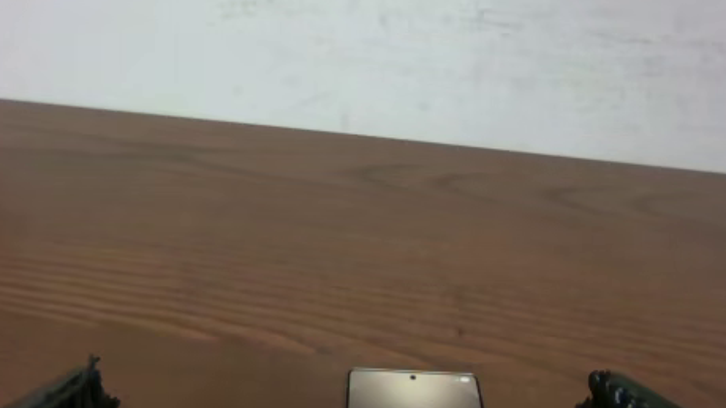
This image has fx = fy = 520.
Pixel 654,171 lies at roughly 59 cm from the camera.
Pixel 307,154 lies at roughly 56 cm from the camera.
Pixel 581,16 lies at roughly 53 cm from the camera.
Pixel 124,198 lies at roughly 45 cm from the camera.
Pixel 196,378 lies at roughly 29 cm from the camera.
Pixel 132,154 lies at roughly 52 cm from the camera.
